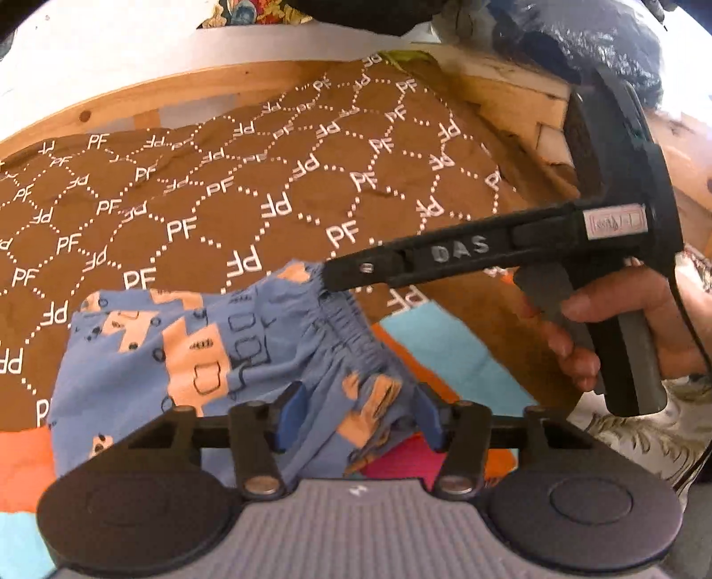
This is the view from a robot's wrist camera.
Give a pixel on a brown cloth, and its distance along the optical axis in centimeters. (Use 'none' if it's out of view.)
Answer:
(276,187), 32.8 centimetres
